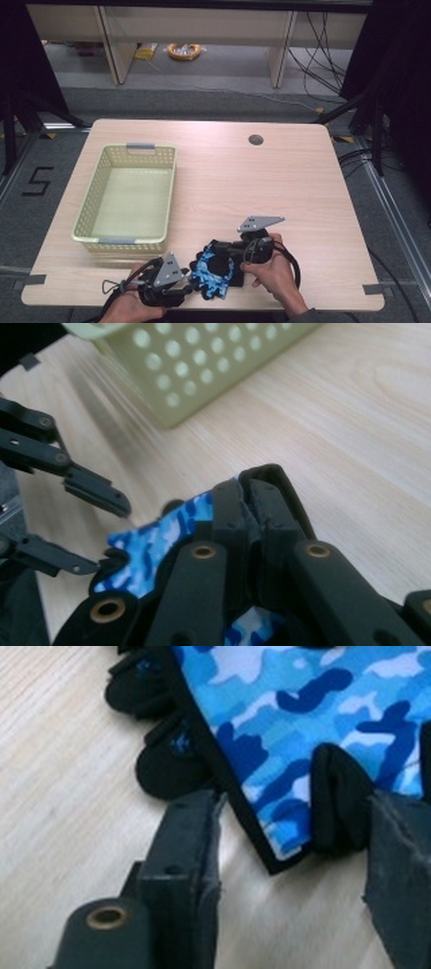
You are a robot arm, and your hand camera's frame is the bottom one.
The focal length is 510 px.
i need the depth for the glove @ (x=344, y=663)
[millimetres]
122
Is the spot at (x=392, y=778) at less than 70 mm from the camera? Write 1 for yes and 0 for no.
0
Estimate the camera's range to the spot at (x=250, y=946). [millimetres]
109
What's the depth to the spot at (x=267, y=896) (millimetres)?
114
